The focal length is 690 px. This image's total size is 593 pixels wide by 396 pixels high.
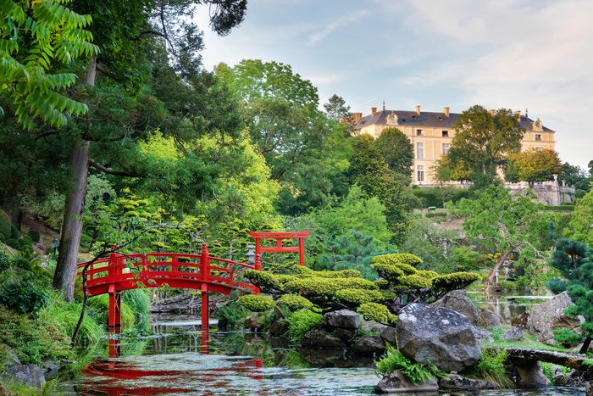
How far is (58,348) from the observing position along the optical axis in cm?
1141

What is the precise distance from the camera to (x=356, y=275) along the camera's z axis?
17.7 metres

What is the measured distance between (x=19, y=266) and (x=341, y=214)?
21987mm

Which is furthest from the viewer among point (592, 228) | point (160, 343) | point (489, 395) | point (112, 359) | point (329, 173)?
point (329, 173)

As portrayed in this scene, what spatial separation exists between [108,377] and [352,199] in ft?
88.8

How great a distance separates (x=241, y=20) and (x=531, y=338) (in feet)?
29.8

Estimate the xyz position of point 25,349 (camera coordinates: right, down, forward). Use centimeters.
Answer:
(-400, 224, 1017)

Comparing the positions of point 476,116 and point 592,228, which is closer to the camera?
point 592,228

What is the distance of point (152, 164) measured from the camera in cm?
1575

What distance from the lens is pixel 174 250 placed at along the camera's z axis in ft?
90.9

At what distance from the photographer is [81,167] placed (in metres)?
16.1

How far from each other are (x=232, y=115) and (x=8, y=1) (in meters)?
15.0

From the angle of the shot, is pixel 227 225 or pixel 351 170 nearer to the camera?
pixel 227 225

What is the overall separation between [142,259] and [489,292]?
15310 millimetres

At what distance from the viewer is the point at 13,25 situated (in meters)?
5.31

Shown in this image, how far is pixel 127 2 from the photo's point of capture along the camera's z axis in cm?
1147

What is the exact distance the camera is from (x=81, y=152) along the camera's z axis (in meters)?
16.1

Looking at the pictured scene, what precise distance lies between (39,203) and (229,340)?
5859 mm

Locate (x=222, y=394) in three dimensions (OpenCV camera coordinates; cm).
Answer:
(-102, 269, 944)

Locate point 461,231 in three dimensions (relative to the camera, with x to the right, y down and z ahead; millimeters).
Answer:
(11775, 2422, 49188)

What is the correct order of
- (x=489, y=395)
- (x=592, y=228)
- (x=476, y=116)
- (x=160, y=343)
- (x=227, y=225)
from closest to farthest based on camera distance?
(x=489, y=395), (x=160, y=343), (x=227, y=225), (x=592, y=228), (x=476, y=116)

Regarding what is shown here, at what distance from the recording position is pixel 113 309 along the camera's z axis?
1981cm

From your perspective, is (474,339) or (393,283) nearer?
(474,339)
